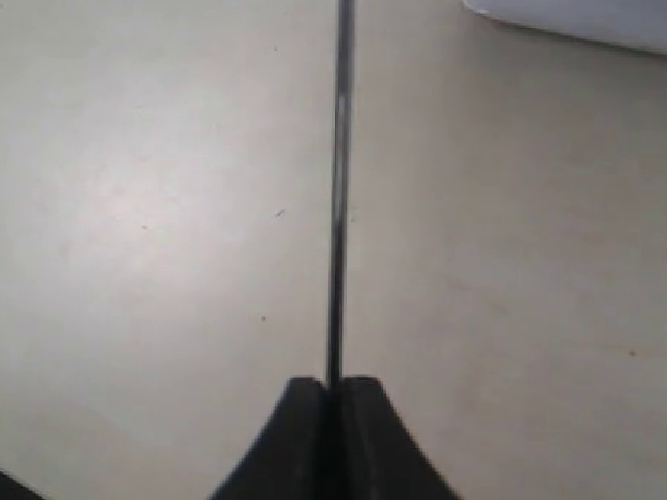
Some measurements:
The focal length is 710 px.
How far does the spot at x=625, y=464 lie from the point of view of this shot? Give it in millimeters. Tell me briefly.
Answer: The distance from the camera to the spot at x=625, y=464 is 245 millimeters.
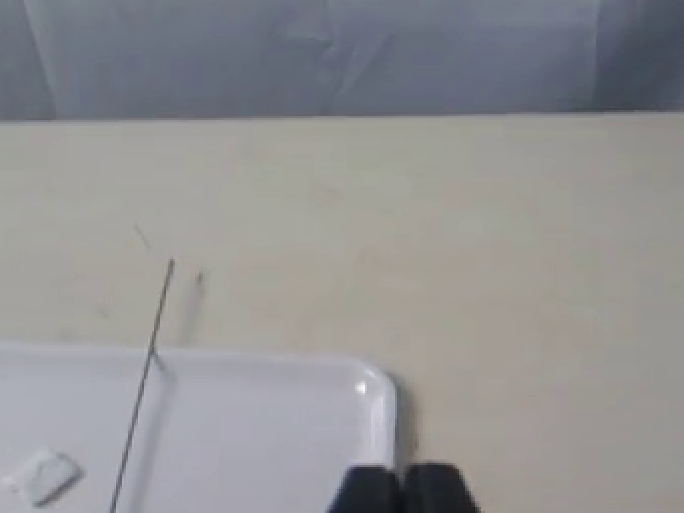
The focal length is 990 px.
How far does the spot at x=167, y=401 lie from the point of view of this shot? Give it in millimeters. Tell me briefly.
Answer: The distance from the camera to the spot at x=167, y=401 is 541 millimeters.
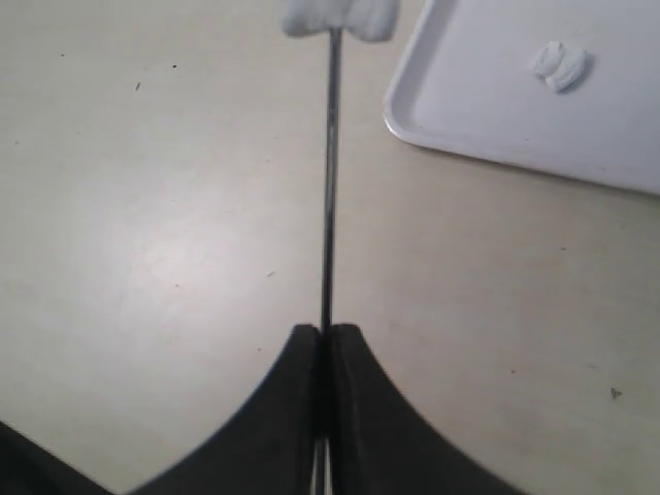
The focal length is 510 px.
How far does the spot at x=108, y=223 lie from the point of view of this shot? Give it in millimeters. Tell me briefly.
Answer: The distance from the camera to the spot at x=108, y=223 is 425 millimeters.
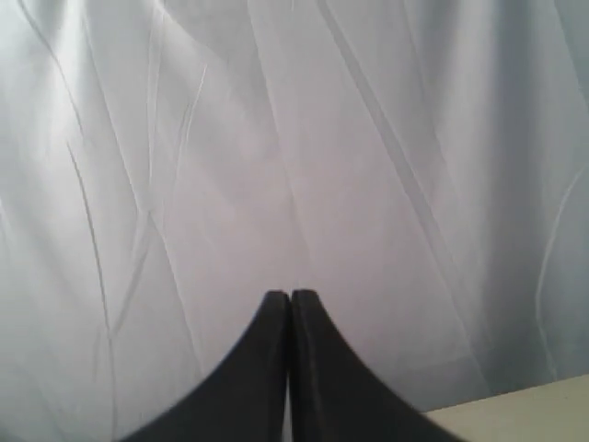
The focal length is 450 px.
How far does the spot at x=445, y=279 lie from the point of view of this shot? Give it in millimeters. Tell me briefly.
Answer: The distance from the camera to the spot at x=445, y=279 is 793 millimeters.
